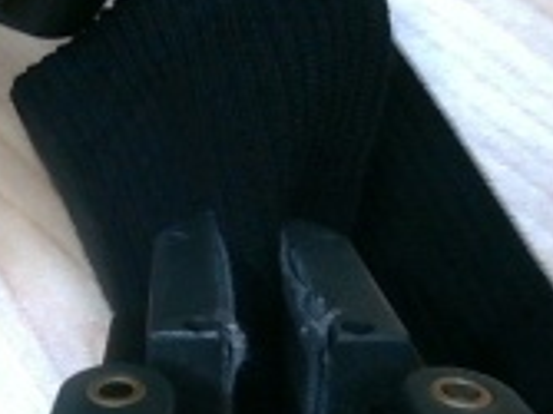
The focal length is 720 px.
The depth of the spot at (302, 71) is 107 mm.
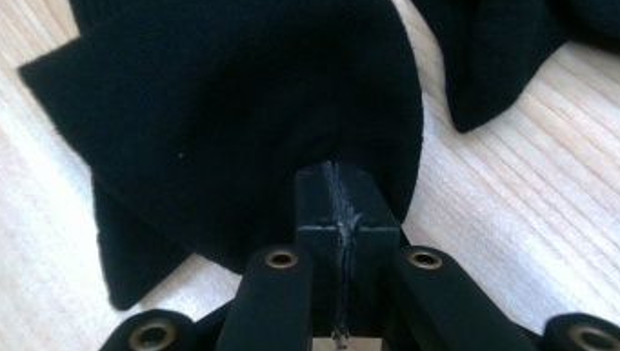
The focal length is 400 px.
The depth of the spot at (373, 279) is 78 mm.
